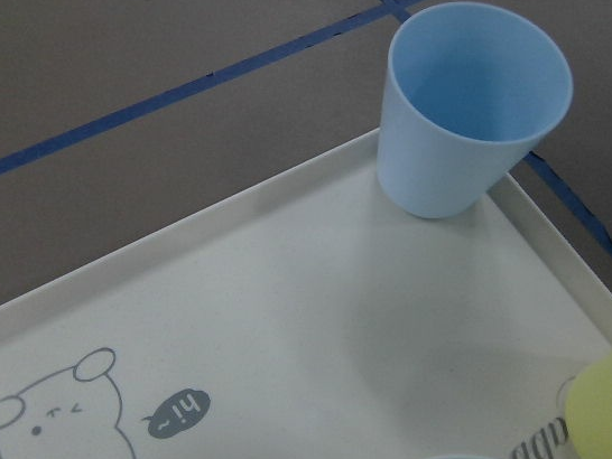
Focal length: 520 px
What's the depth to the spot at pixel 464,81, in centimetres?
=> The depth is 26 cm.
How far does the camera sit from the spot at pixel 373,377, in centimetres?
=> It's roughly 24 cm from the lens.
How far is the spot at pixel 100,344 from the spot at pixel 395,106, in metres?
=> Best guess: 0.17 m.
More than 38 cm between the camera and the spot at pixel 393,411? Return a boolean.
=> false
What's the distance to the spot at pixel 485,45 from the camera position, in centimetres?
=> The depth is 24 cm.
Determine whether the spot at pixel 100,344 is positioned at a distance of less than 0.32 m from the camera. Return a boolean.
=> true
